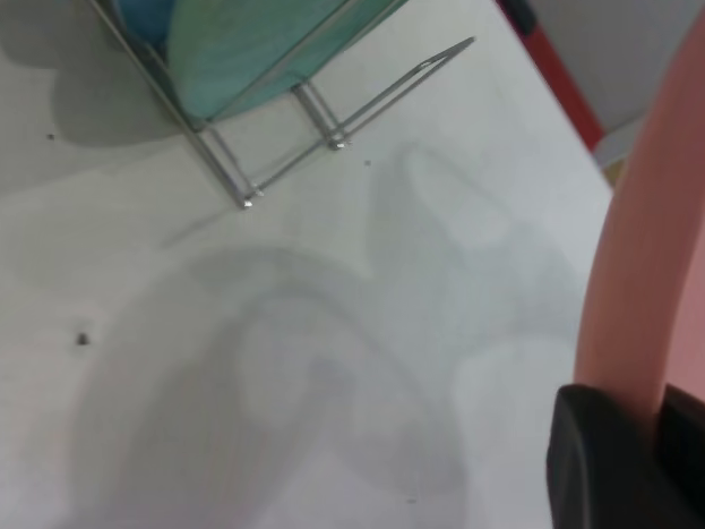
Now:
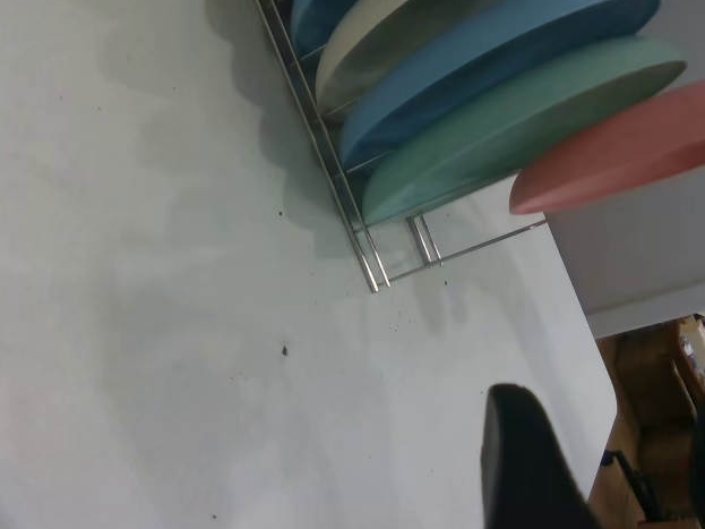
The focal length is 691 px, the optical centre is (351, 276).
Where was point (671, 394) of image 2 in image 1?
out of view
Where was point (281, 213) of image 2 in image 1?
[52, 136]
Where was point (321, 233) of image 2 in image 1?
[137, 148]
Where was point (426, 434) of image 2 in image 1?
[356, 374]
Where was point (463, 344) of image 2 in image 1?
[403, 237]
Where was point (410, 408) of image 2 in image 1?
[326, 348]
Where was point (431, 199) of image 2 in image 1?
[280, 61]
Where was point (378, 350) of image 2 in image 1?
[262, 287]
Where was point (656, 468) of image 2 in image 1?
out of view
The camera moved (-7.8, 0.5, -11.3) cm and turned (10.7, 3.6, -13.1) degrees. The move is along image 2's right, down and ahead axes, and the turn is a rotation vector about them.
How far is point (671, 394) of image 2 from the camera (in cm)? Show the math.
Same point in image 1: out of view, so can't triangulate
Depth by eye: about 367.5 cm
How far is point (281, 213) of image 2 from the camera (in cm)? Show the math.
Same point in image 1: (52, 136)
Lens distortion: small
With the camera's turn undone = (52, 136) rotated by (-10.7, -3.6, 13.1) degrees = (34, 195)
Disparity in x = 34 - 281 = -247 px
Pixels from centre = 34 - 351 = -317 px
Depth = (focal length * move right - pixels from centre * move ahead) / disparity = (691 * (-7.8) - (-317) * (-11.3)) / (-247) = (-5389.8 - 3582.1) / (-247) = -8971.9 / (-247) = 36.3 cm
